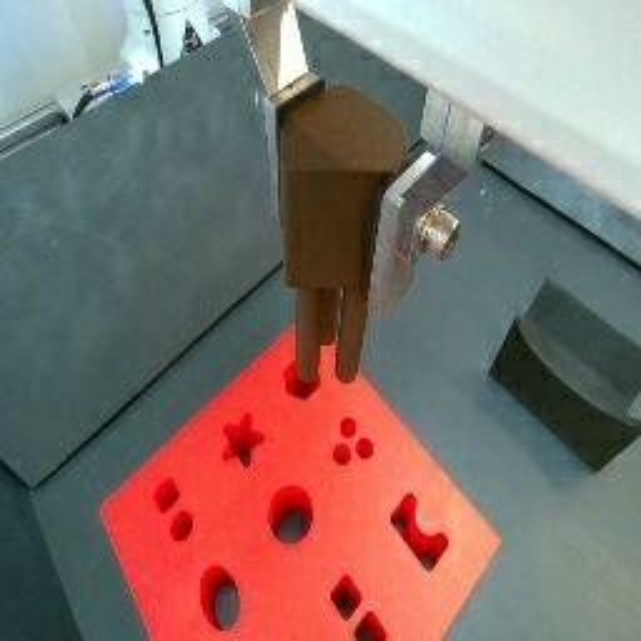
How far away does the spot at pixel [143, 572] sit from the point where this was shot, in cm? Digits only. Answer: 29.7
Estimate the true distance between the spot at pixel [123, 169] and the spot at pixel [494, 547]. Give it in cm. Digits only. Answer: 42.7
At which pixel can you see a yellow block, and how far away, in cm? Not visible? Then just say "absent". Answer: absent
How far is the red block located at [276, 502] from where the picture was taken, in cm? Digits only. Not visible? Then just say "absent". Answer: 32.9
